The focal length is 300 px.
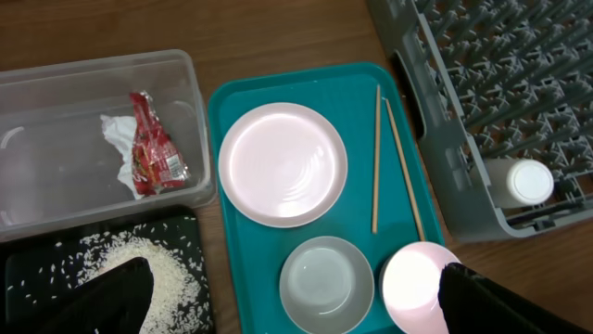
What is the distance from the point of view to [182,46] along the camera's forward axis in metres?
0.489

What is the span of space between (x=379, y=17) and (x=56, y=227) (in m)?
0.569

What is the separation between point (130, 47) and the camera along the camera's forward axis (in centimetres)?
48.0

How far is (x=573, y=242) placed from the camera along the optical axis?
1.548 ft

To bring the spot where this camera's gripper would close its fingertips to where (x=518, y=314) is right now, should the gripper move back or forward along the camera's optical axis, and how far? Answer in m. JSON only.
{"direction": "back", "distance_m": 0.032}

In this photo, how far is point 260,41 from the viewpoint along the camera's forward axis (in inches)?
19.90

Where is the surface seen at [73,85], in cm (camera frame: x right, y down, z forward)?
(-28.7, -10.5, 38.1)

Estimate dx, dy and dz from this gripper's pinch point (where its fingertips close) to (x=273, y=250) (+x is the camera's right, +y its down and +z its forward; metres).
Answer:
(-0.033, 0.081, 0.329)

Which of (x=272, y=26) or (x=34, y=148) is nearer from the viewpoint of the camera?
(x=34, y=148)

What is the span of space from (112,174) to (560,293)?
685mm

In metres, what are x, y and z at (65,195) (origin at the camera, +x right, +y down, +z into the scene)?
(-0.322, 0.037, 0.413)

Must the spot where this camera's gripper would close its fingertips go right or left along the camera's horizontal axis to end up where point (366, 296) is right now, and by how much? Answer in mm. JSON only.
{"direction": "right", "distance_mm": 91}

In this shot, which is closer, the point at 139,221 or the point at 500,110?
the point at 139,221

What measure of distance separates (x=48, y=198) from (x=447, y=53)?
2.149ft

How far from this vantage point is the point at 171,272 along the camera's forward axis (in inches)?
15.91

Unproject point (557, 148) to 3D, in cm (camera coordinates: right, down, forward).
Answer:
(42.6, -3.2, 48.8)

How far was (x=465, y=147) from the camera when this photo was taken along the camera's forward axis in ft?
1.318

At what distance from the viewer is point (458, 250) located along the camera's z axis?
0.452 m

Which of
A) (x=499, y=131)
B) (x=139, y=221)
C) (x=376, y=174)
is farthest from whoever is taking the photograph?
(x=499, y=131)

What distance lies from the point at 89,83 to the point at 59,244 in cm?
21.9

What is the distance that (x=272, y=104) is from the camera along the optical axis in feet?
1.481

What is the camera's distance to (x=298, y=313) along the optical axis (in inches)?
15.59

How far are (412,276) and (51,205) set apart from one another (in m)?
0.510

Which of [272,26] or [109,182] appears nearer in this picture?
[109,182]

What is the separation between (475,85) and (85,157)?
0.624 meters

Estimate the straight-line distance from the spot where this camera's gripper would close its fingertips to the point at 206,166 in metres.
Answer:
0.270

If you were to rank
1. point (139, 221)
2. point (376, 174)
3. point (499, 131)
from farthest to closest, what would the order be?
point (499, 131) > point (376, 174) > point (139, 221)
